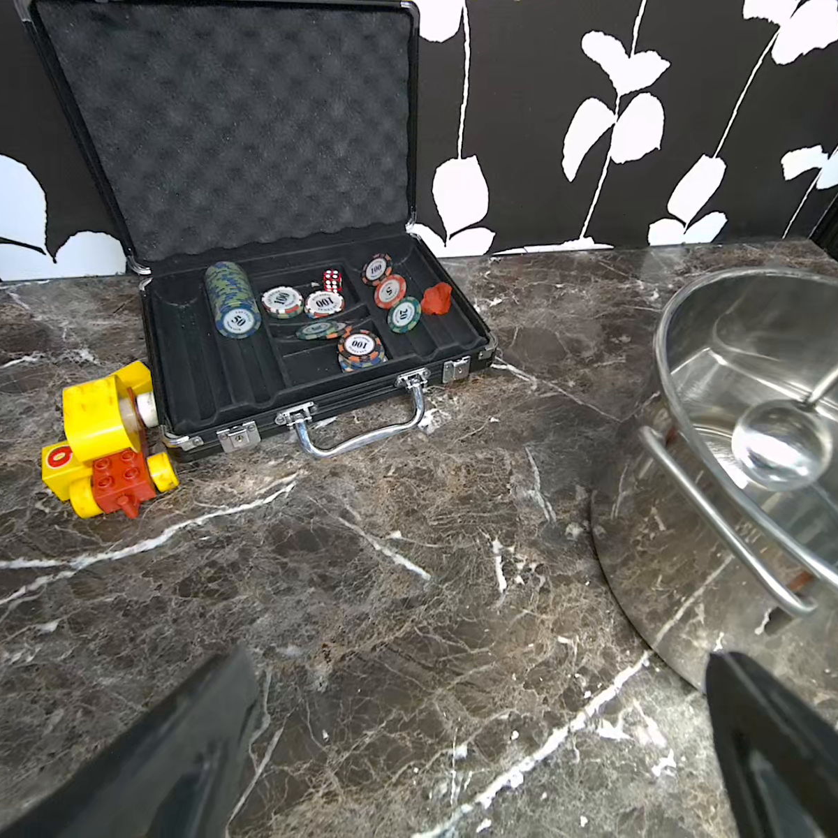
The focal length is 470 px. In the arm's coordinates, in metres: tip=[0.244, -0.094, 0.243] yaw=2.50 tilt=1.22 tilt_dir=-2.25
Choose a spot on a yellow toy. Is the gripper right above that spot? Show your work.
Yellow toy: pixel (100, 473)
Where the gripper would land: (425, 803)
Gap right in the image ≈ -0.244 m
Gap up in the image ≈ 0.166 m
Image right, in the arm's axes = (cos(yaw), sin(yaw)) = (cos(2.50), sin(2.50)) = (-0.801, 0.598)
Image up, in the arm's axes = (-sin(yaw), cos(yaw)) = (-0.598, -0.801)
Move = gap right × image right + gap up × image up = -0.244 × (-0.801, 0.598) + 0.166 × (-0.598, -0.801) = (0.096, -0.279) m
Goal = tip + move = (0.244, -0.094) + (0.096, -0.279) = (0.340, -0.373) m
Distance to move = √(0.096² + (-0.279)²) = 0.295 m
Lined up (within 0.02 m)? 0.295 ≥ 0.02, so no
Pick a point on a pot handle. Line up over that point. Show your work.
Pot handle: pixel (798, 606)
Where the gripper would land: (425, 803)
Gap right in the image ≈ 0.157 m
Gap up in the image ≈ 0.056 m
Image right, in the arm's axes = (cos(yaw), sin(yaw)) = (cos(2.50), sin(2.50)) = (-0.801, 0.598)
Image up, in the arm's axes = (-sin(yaw), cos(yaw)) = (-0.598, -0.801)
Move = gap right × image right + gap up × image up = 0.157 × (-0.801, 0.598) + 0.056 × (-0.598, -0.801) = (-0.159, 0.049) m
Goal = tip + move = (0.244, -0.094) + (-0.159, 0.049) = (0.085, -0.045) m
Distance to move = √((-0.159)² + 0.049²) = 0.166 m
Lined up to begin with (within 0.02 m)? 0.166 ≥ 0.02, so no
